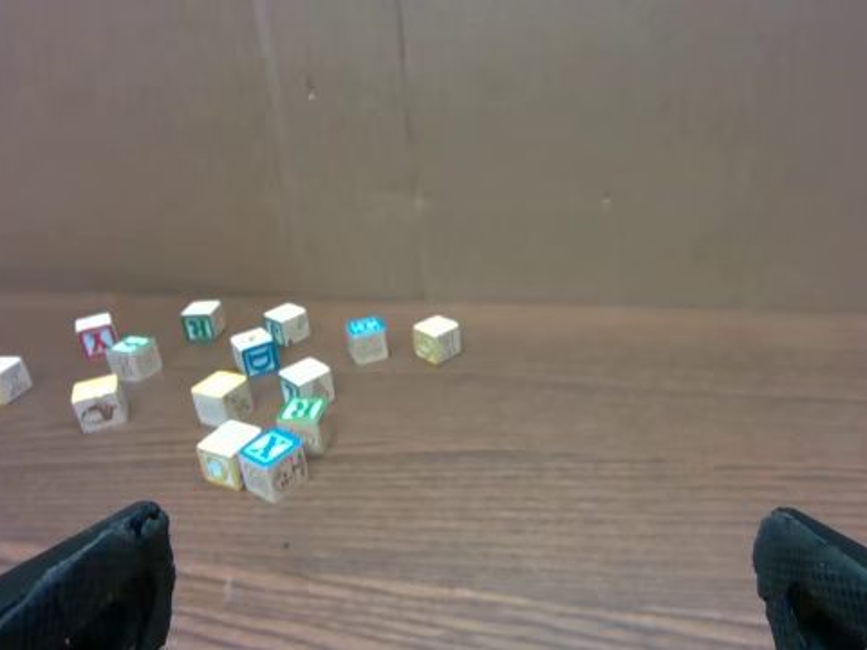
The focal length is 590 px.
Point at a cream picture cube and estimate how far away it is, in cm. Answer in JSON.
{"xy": [436, 333], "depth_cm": 51.4}
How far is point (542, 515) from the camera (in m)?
0.35
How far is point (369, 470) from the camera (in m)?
0.40
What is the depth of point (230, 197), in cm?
64.6
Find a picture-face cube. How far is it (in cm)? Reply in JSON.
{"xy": [271, 454], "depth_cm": 36.8}
